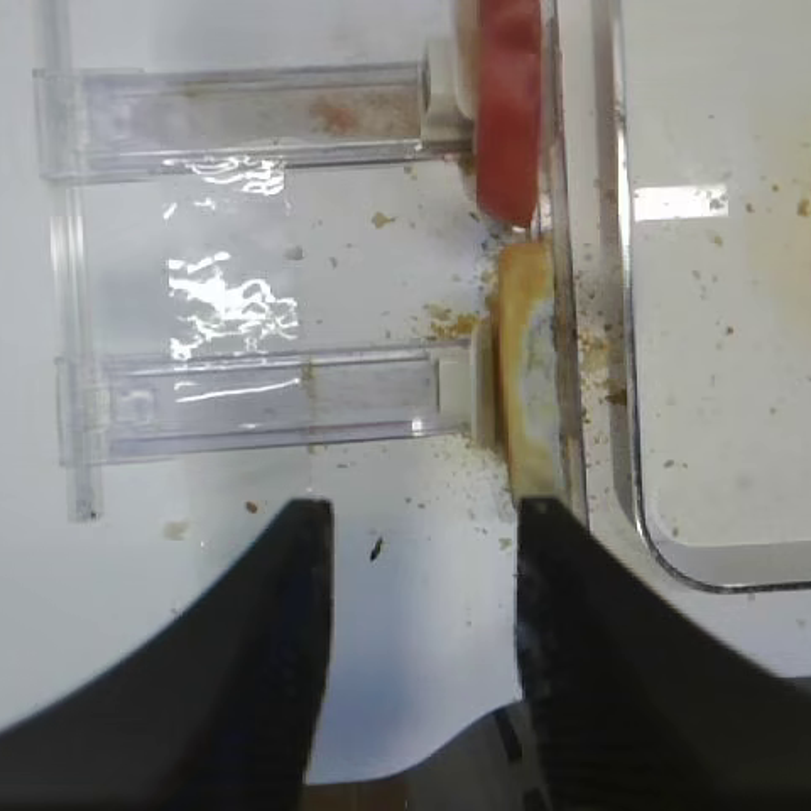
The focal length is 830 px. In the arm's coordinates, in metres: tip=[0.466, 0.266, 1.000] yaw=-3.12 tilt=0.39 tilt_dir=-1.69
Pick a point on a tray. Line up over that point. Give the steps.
Tray: at (798, 446)
Going straight down, the gripper lands at: (389, 448)
Gap right in the image ≈ 0.149 m
Gap up in the image ≈ 0.000 m
Image right, in the arm's axes = (cos(yaw), sin(yaw)) = (cos(-3.12), sin(-3.12)) = (-1.000, -0.022)
Image up, in the arm's axes = (-sin(yaw), cos(yaw)) = (0.022, -1.000)
Move = gap right × image right + gap up × image up = 0.149 × (-1.000, -0.022) + 0.000 × (0.022, -1.000) = (-0.149, -0.003) m
Goal = tip + move = (0.466, 0.266) + (-0.149, -0.003) = (0.317, 0.263) m
Distance to move = √((-0.149)² + (-0.003)²) = 0.149 m
Lined up to begin with (within 0.02 m)? 0.149 ≥ 0.02, so no
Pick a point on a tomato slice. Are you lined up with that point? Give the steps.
Tomato slice: at (509, 71)
Going straight down, the gripper lands at: (389, 448)
Gap right in the image ≈ 0.031 m
Gap up in the image ≈ 0.112 m
Image right, in the arm's axes = (cos(yaw), sin(yaw)) = (cos(-3.12), sin(-3.12)) = (-1.000, -0.022)
Image up, in the arm's axes = (-sin(yaw), cos(yaw)) = (0.022, -1.000)
Move = gap right × image right + gap up × image up = 0.031 × (-1.000, -0.022) + 0.112 × (0.022, -1.000) = (-0.029, -0.113) m
Goal = tip + move = (0.466, 0.266) + (-0.029, -0.113) = (0.437, 0.153) m
Distance to move = √((-0.029)² + (-0.113)²) = 0.117 m
Lined up (within 0.02 m)? 0.117 ≥ 0.02, so no
